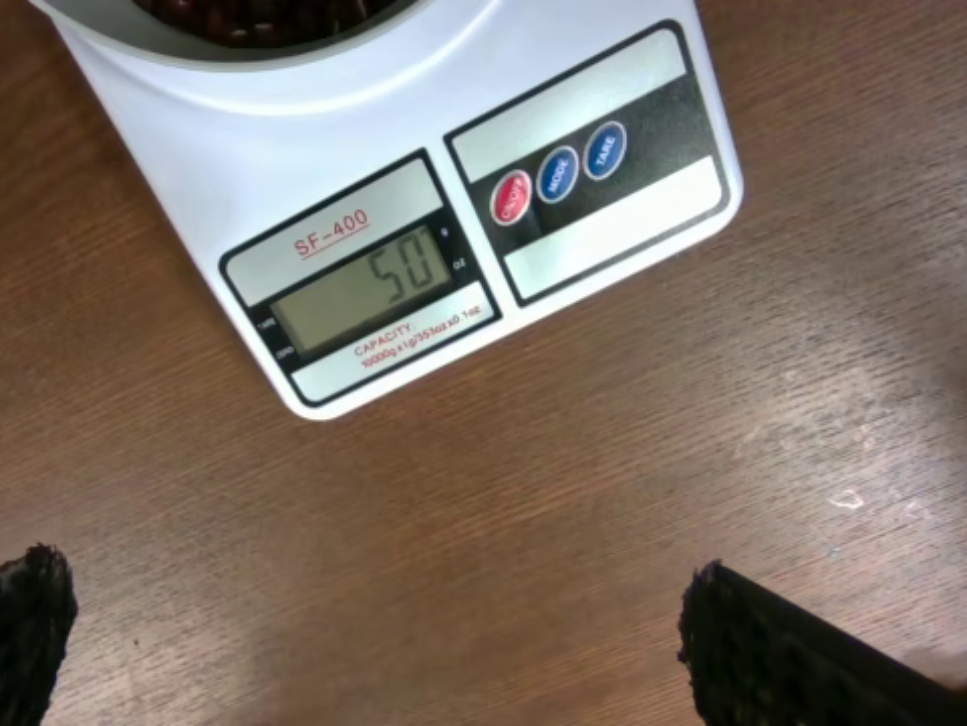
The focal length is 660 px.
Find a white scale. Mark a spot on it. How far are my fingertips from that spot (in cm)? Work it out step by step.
Where the fingertips would meet: at (383, 597), depth ≈ 9.5 cm
White scale: at (422, 178), depth ≈ 18.5 cm
Ahead = object depth − fingertip depth = 18.5 − 9.5 = 9.0 cm
Right of the fingertips ≈ 1.0 cm
Down from the fingertips ≈ -8.6 cm
Total distance = √(ahead² + right² + down²) = √(9.0² + 1.0² + (-8.6)²) = 12.5 cm
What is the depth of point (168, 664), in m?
0.256
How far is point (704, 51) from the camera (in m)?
0.175
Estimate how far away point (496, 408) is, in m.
0.225
